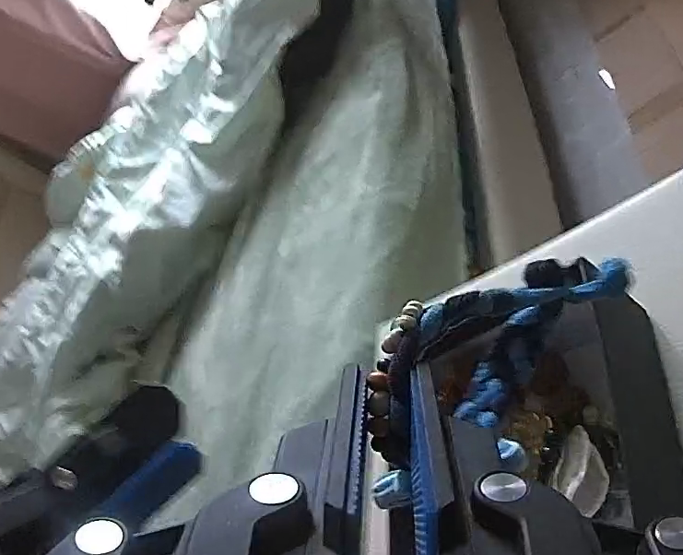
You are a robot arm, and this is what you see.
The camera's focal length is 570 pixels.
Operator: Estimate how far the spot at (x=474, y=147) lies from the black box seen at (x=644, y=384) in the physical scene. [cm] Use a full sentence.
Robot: The estimated distance from the spot at (x=474, y=147) to the black box seen at (x=644, y=384) is 53.6 cm.
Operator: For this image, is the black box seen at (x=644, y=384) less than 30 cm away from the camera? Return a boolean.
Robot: true
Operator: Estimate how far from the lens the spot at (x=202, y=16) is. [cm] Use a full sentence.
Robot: The depth of the spot at (x=202, y=16) is 119.3 cm.
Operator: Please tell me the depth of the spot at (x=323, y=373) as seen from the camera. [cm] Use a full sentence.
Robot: Looking through the camera, the spot at (x=323, y=373) is about 41.7 cm away.
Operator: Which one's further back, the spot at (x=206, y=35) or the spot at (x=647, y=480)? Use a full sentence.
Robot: When the spot at (x=206, y=35) and the spot at (x=647, y=480) are compared by camera distance, the farther is the spot at (x=206, y=35).
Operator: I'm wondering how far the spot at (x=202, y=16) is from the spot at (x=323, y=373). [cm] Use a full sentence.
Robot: The actual distance between the spot at (x=323, y=373) and the spot at (x=202, y=16) is close to 107.4 cm.
